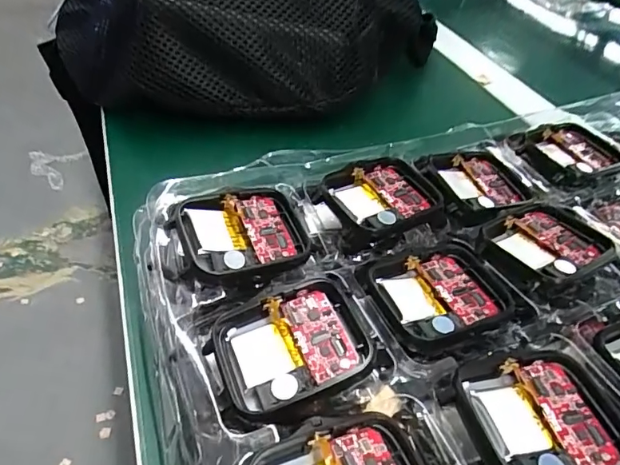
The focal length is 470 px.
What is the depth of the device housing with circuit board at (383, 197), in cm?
19.4
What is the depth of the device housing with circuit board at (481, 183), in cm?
21.1
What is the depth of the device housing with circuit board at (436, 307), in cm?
16.3
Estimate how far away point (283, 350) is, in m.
0.135
